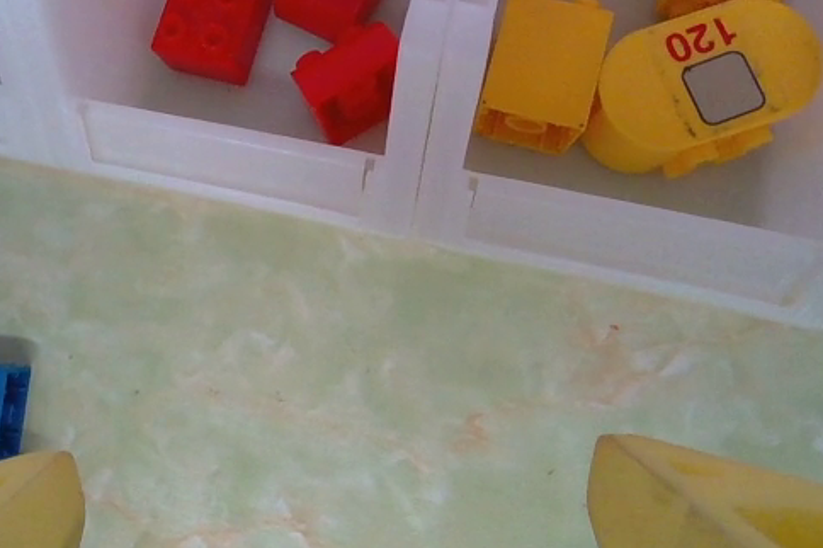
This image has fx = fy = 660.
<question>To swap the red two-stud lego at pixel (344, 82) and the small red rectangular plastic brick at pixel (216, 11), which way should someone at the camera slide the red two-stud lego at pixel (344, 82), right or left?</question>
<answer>left</answer>
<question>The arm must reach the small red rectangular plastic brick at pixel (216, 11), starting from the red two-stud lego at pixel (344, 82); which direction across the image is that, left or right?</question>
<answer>left</answer>
